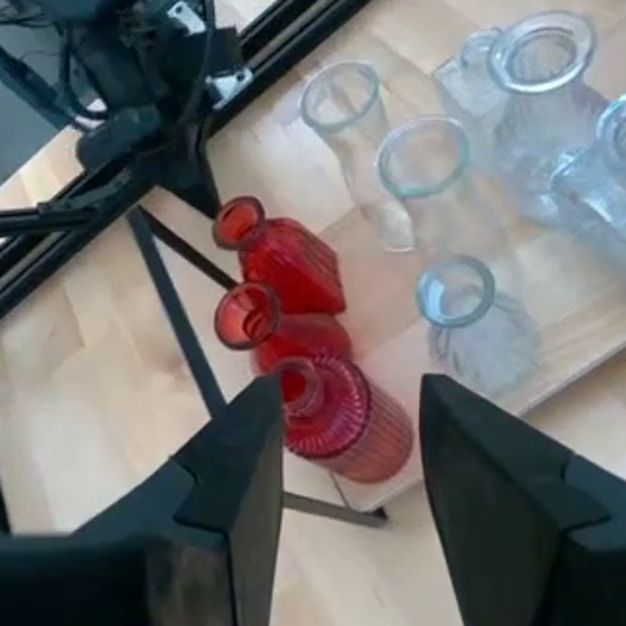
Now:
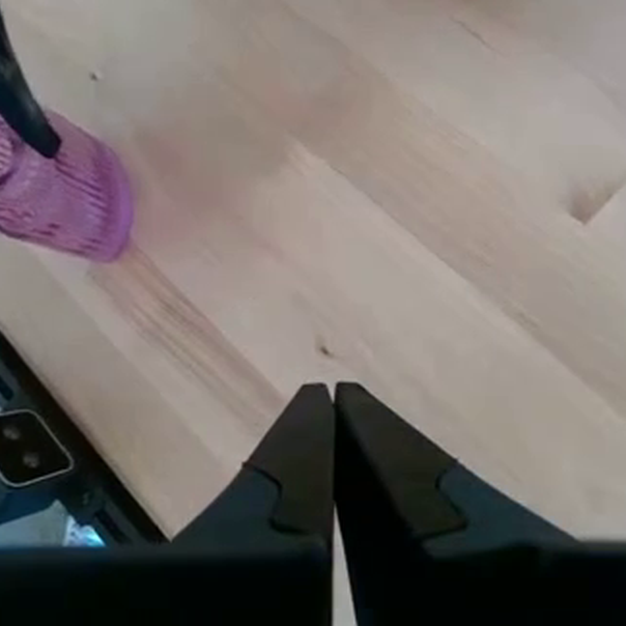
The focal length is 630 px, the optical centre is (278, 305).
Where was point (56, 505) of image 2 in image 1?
out of view
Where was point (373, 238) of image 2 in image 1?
out of view
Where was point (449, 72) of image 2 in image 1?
[359, 620]
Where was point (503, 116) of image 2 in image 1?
out of view
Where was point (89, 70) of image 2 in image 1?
hidden
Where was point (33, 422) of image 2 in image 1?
out of view
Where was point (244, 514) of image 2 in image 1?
on the gripper
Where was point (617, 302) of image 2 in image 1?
out of view
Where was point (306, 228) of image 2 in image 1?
out of view
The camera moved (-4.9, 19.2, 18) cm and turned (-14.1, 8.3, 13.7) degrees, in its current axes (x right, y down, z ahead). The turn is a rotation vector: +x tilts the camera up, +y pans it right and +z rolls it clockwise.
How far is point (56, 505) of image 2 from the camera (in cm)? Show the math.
In image 1: out of view, so can't triangulate
Depth by eye ≈ 32.1 cm
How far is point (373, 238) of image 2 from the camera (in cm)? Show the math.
In image 1: out of view, so can't triangulate
Depth by eye ≈ 28.1 cm
